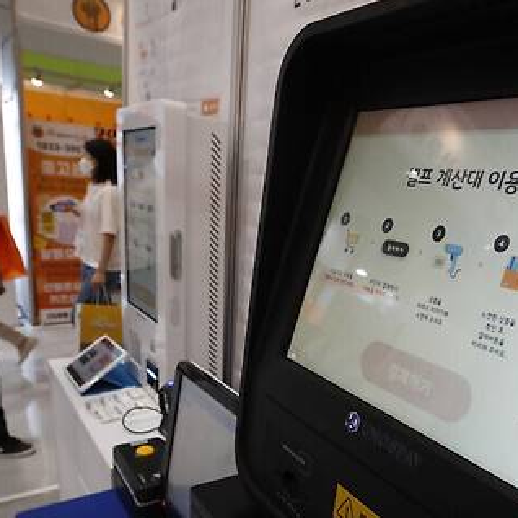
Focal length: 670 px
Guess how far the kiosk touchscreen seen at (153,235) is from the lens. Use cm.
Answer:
~200.1 centimeters
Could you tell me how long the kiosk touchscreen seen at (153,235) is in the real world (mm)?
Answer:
~856 millimeters
